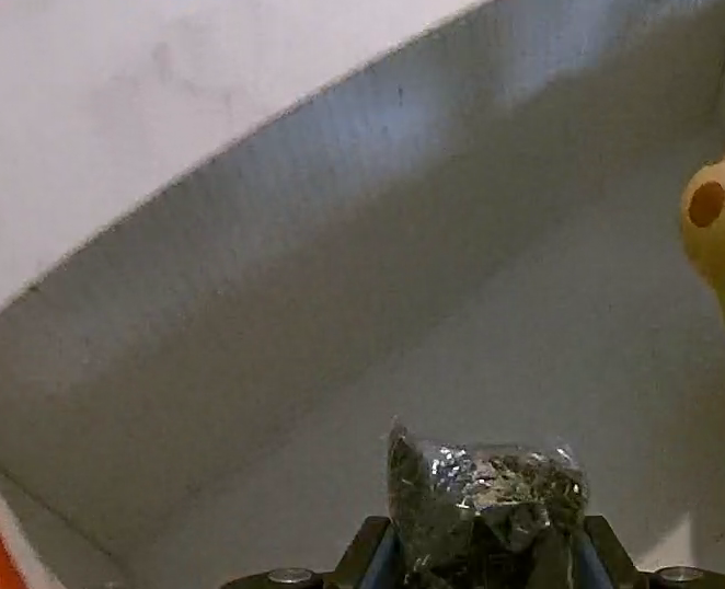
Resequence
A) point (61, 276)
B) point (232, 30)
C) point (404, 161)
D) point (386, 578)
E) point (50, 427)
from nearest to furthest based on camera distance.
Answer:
point (386, 578) < point (61, 276) < point (50, 427) < point (404, 161) < point (232, 30)

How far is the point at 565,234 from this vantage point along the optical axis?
0.916 ft

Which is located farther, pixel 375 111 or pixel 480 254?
pixel 480 254

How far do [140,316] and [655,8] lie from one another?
0.175 metres

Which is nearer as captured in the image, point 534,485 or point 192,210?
point 534,485

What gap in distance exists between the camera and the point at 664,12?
0.771ft

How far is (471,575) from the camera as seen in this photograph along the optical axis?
0.444ft

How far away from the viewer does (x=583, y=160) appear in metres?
0.262

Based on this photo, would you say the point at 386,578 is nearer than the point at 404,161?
Yes

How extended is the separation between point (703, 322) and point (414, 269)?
9.8 cm

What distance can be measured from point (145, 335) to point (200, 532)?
76 millimetres

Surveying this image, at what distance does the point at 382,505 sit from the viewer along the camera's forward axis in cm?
23.4

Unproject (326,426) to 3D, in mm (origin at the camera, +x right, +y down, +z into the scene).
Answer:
(-11, 40, 251)

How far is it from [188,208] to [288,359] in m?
0.068

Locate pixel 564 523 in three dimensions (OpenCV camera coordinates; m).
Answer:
(0.035, 0.040, 0.136)

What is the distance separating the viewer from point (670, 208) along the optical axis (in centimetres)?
28.0

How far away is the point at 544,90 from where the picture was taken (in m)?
0.227

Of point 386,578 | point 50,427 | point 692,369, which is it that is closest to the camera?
point 386,578

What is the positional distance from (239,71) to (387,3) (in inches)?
3.08

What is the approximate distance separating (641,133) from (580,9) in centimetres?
7.5

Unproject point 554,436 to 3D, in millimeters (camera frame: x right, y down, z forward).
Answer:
(57, 42, 238)

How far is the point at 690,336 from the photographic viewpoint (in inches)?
9.85

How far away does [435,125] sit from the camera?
21.0 centimetres
